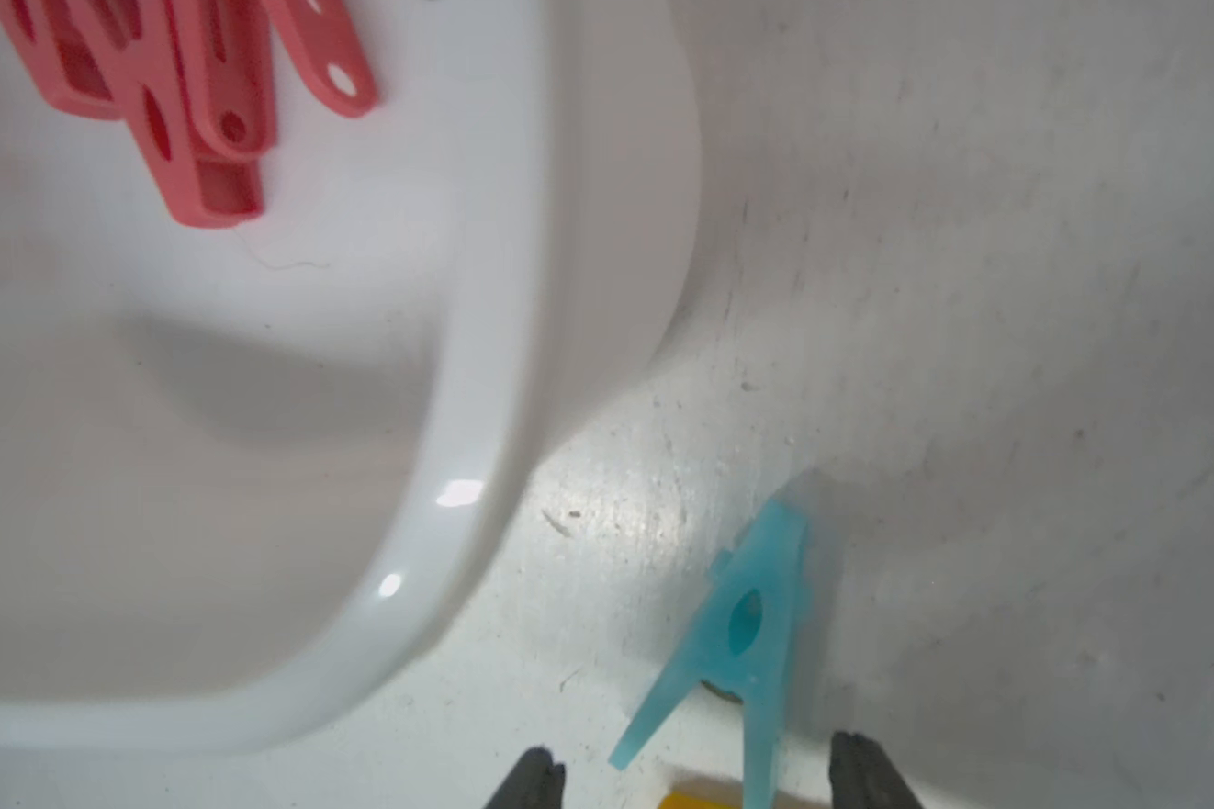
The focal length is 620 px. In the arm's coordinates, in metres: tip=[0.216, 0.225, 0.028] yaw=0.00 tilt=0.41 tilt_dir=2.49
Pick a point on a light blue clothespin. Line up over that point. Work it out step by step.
Light blue clothespin: at (733, 652)
Going straight down, the gripper lands at: (665, 741)
Gap right in the image ≈ 0.010 m
Gap up in the image ≈ 0.017 m
Image right, in the arm's axes = (cos(yaw), sin(yaw)) = (cos(0.00), sin(0.00)) = (1.000, 0.000)
Image up, in the arm's axes = (-sin(yaw), cos(yaw)) = (0.000, 1.000)
Move = gap right × image right + gap up × image up = 0.010 × (1.000, 0.000) + 0.017 × (0.000, 1.000) = (0.010, 0.017) m
Goal = tip + move = (0.216, 0.225) + (0.010, 0.017) = (0.226, 0.242) m
Distance to move = √(0.010² + 0.017²) = 0.01972 m
Lined up before the move (within 0.02 m)? 0.01972 < 0.02, so yes
